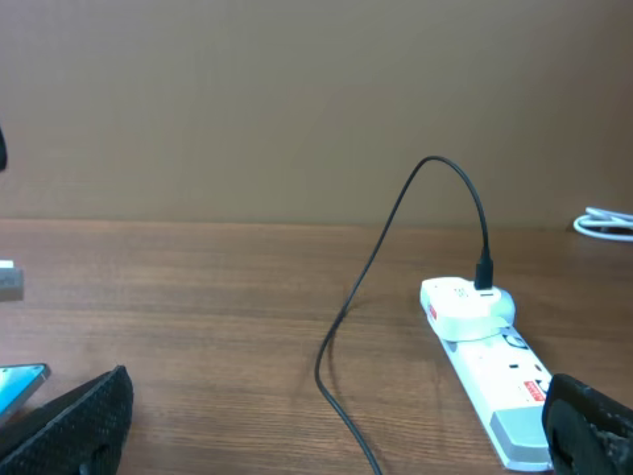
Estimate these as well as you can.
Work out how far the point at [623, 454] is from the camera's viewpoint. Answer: ~6.7 cm
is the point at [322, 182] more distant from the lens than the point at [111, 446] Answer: Yes
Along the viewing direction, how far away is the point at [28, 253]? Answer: ~58.1 cm
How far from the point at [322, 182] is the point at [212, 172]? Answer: ~16.1 cm
